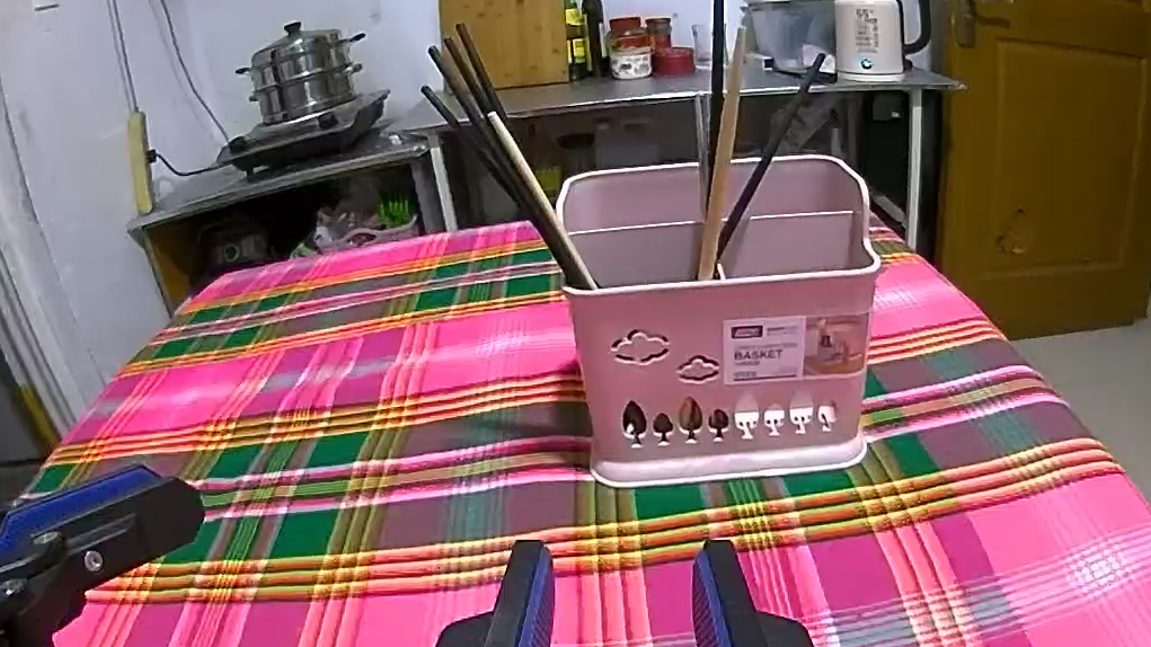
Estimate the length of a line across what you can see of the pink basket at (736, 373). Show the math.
Physical size ≈ 13.8 cm
Edges: (574, 331), (870, 308)
Apparent size = √((870 - 574)² + (331 - 308)²) = 297 px
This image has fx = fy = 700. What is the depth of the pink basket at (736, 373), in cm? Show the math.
Distance = focal length · physical size / apparent size = 700 · 13.8 / 297 = 32.5 cm
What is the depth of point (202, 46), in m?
1.492
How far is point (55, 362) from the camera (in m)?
1.104
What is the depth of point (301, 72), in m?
1.302
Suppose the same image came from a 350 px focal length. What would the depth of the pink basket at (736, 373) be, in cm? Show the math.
Distance = focal length · physical size / apparent size = 350 · 13.8 / 297 = 16.3 cm
